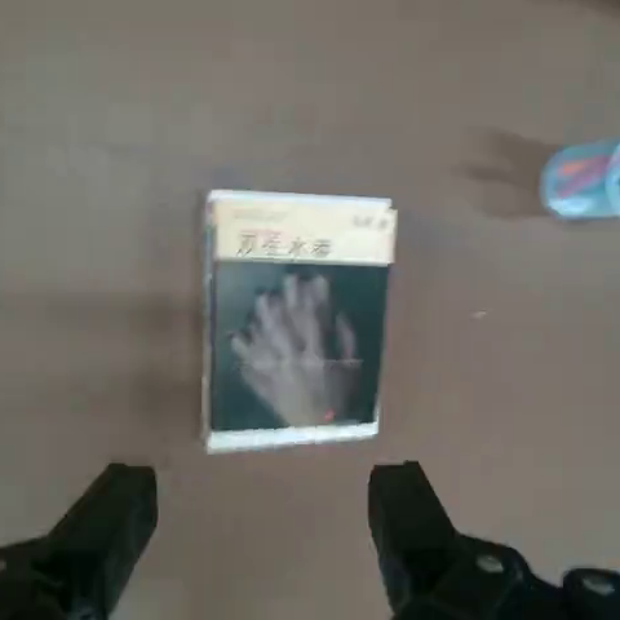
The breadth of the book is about 17.2 cm.
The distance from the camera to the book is 45.7 cm.
